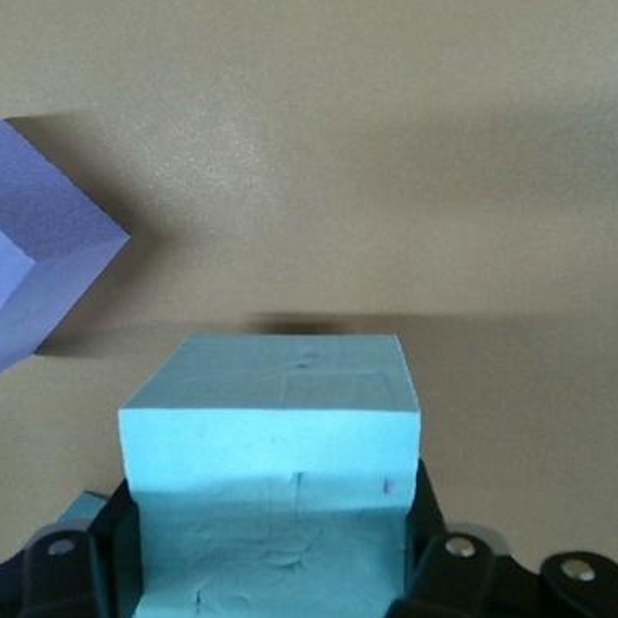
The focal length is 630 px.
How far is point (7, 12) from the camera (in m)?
0.205
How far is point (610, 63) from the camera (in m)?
0.188
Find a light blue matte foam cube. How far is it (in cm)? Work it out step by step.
Pixel: (271, 452)
Edges: (133, 494), (412, 494)
Size in the image = 412 - 133 = 279 px
Actual size ~ 5.9 cm
Depth = focal length * actual size / size in the image = 630 * 5.9 / 279 = 13.3 cm
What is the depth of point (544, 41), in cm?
18.9
